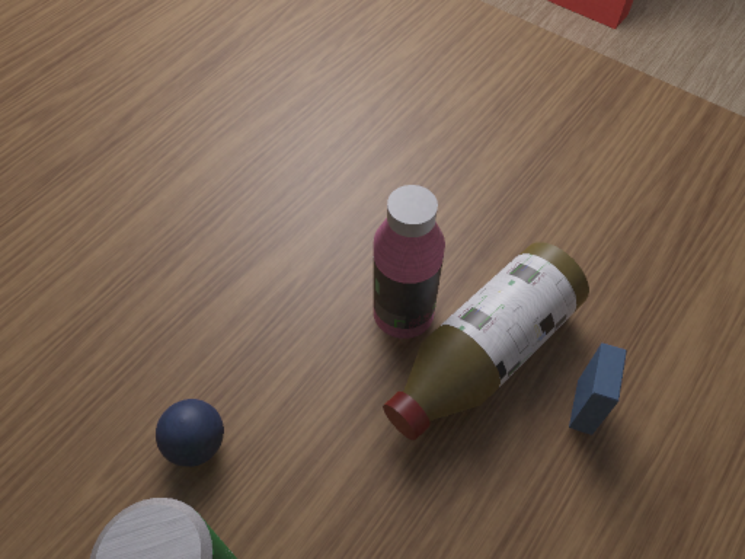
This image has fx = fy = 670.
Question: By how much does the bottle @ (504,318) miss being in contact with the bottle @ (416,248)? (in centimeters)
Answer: 1.5 cm

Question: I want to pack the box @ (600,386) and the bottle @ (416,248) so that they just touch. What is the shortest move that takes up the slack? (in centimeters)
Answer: 11.2 cm

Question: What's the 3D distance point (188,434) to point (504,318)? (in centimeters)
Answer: 21.3 cm

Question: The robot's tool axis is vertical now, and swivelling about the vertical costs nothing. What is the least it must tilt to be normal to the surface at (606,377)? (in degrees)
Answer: 0°

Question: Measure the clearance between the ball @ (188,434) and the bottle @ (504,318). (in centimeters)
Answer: 10.4 cm

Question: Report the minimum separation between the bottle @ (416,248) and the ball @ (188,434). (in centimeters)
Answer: 13.0 cm

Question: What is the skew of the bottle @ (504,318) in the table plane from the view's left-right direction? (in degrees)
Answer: 44°

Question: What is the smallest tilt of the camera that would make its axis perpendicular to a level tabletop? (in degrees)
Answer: 33°

